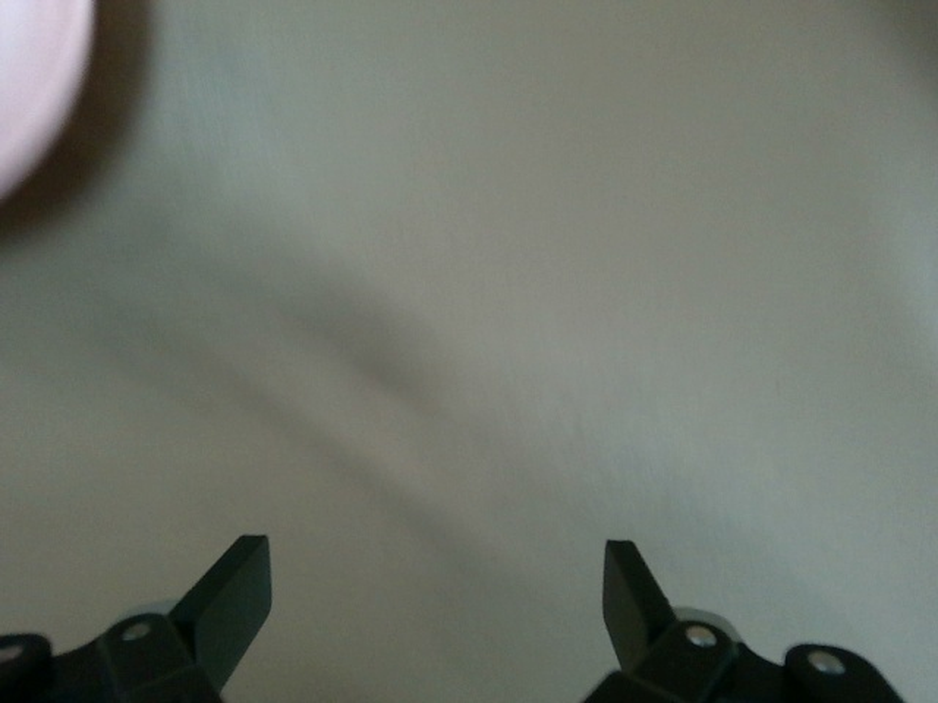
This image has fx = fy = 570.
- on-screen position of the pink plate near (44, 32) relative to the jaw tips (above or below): above
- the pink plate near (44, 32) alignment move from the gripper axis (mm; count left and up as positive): [141, 173]
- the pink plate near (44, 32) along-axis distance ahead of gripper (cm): 5.1
